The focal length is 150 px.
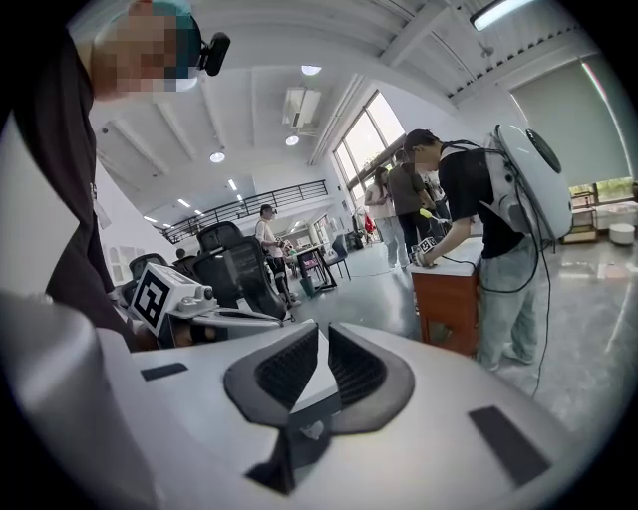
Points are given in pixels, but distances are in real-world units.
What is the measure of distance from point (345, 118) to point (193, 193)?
6238 millimetres

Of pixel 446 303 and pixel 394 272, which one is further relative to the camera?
pixel 394 272

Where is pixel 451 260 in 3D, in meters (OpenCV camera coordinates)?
(0.760, 0.065, 0.739)

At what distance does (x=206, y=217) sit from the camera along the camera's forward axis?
5.07 m

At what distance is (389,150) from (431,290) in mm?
4434

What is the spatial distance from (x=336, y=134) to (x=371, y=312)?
19.928ft

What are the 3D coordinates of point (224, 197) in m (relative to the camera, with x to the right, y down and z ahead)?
(-3.925, -2.069, 5.187)

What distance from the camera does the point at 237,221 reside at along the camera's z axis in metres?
5.33

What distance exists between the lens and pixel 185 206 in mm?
4555

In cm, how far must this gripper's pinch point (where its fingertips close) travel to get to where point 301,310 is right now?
201.9

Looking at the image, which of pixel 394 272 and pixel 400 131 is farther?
pixel 400 131

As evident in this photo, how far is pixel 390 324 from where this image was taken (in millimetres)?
1092

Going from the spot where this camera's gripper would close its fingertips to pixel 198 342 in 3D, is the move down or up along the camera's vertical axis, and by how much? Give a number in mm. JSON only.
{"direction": "down", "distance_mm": 51}

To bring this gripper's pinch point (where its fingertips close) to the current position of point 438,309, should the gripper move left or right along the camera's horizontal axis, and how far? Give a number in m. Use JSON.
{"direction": "right", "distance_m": 0.708}

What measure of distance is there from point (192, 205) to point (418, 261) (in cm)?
711.5

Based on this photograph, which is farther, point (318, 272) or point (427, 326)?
point (318, 272)

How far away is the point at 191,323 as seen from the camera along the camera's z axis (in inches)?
4.99

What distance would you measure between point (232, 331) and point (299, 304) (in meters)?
2.18

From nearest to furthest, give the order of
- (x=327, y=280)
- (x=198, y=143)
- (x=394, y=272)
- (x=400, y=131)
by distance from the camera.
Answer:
1. (x=394, y=272)
2. (x=327, y=280)
3. (x=400, y=131)
4. (x=198, y=143)

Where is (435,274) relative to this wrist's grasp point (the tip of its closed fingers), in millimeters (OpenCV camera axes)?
(635, 87, 623)

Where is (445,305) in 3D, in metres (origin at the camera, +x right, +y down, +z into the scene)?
(0.705, 0.324, 0.705)

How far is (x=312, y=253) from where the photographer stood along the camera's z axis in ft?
8.66

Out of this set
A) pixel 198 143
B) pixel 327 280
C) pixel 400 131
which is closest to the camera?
pixel 327 280

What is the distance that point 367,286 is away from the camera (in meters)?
2.06

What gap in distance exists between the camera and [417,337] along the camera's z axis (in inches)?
36.25

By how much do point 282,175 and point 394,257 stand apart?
5664 mm

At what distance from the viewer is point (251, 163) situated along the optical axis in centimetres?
532.1
